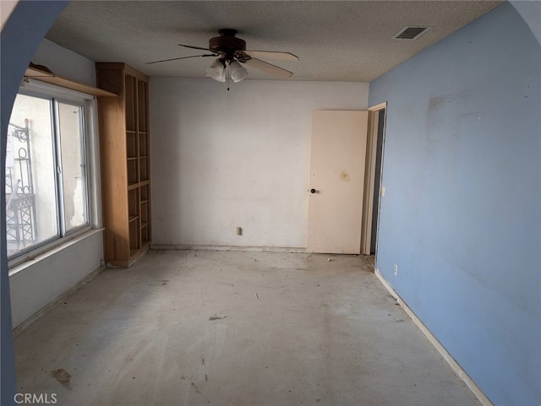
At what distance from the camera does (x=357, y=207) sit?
534 centimetres

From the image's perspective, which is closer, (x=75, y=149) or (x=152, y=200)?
(x=75, y=149)

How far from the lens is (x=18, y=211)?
3.17m

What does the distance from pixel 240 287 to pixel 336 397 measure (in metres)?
1.96

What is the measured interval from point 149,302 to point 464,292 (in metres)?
2.79

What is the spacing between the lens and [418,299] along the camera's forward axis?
3.32 meters

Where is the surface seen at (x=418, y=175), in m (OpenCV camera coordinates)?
(1.33, -0.25, 3.36)

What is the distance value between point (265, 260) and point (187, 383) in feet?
9.11

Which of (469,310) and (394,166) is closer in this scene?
(469,310)

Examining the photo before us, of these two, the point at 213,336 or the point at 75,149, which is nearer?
the point at 213,336

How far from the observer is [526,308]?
1.93 metres

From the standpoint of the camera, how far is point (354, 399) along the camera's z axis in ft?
7.66

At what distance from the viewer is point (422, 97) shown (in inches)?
130

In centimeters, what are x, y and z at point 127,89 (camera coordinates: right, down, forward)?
(-184, -146, 479)

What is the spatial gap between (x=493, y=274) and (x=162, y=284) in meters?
3.24

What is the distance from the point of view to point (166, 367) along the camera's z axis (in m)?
2.62

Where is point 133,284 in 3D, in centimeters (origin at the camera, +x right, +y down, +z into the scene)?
(-152, 91, 412)

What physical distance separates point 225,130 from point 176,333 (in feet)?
10.2

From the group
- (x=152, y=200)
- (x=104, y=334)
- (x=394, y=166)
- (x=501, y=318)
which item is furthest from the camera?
(x=152, y=200)

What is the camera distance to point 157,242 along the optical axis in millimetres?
5551

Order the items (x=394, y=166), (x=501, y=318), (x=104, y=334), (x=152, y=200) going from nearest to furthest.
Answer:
(x=501, y=318), (x=104, y=334), (x=394, y=166), (x=152, y=200)

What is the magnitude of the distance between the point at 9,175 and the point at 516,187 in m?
3.58

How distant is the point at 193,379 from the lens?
8.20 ft
